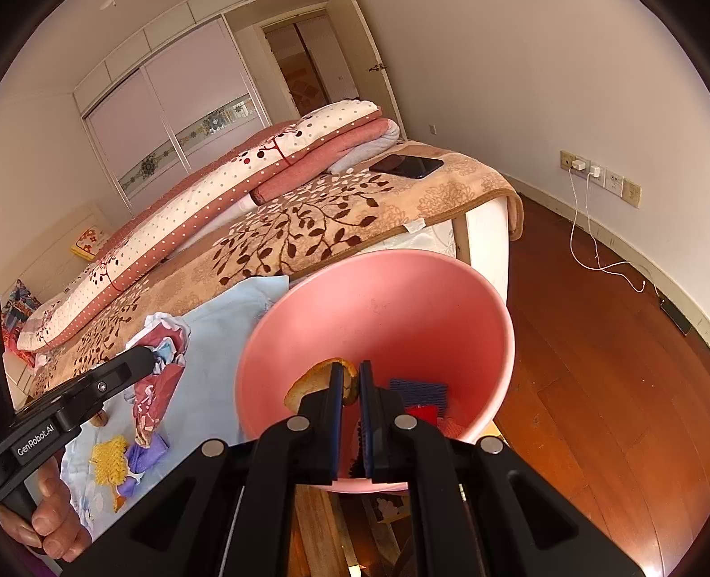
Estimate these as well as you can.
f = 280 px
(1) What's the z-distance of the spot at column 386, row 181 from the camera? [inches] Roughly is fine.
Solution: Around 19 in.
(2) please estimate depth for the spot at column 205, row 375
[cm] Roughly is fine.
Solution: Close to 28 cm.
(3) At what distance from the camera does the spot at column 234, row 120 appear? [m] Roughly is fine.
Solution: Somewhere near 2.01 m.
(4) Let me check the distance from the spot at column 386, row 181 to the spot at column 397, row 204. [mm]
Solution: Looks like 88 mm.
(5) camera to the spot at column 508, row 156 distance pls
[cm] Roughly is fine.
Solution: Roughly 124 cm.
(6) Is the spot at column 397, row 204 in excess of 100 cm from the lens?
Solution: No.
